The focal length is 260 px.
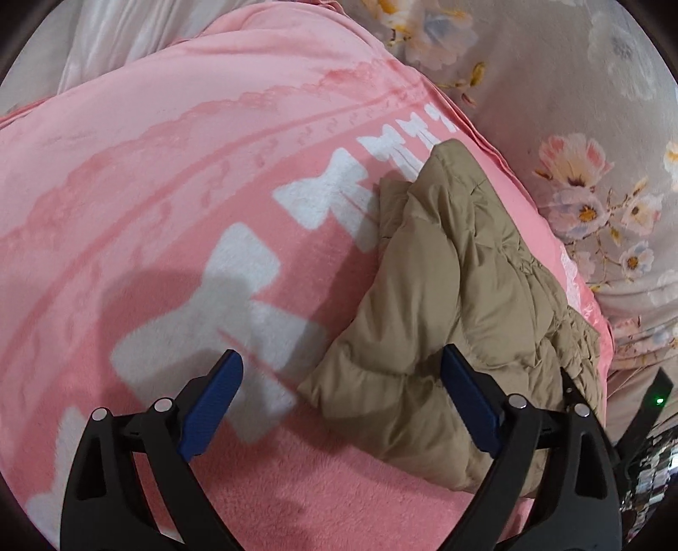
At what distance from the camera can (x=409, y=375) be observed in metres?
0.118

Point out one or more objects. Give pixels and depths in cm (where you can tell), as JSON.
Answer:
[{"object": "blanket", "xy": [169, 169], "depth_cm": 14.8}, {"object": "green light", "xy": [659, 401]}]

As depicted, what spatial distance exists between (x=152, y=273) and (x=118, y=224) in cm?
4.5

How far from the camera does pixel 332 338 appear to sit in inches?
6.06

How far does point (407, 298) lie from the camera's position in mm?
127

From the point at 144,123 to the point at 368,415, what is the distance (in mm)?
273

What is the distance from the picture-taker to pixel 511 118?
1.406 ft

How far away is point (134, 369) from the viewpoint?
0.093 m

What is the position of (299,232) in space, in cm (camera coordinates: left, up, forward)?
(2.7, 2.9, 17.7)

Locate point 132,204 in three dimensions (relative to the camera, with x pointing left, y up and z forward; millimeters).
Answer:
(133, 46, 125)

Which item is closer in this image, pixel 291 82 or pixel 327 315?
pixel 327 315

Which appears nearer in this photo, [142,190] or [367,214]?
[142,190]

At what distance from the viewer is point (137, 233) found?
0.120m

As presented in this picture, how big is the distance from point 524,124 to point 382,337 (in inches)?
25.05

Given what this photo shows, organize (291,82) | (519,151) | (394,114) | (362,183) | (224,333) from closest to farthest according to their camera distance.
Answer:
(224,333)
(362,183)
(291,82)
(394,114)
(519,151)

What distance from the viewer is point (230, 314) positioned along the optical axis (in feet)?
0.430

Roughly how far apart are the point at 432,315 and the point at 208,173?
17.4 cm

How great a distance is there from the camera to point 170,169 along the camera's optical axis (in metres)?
0.148
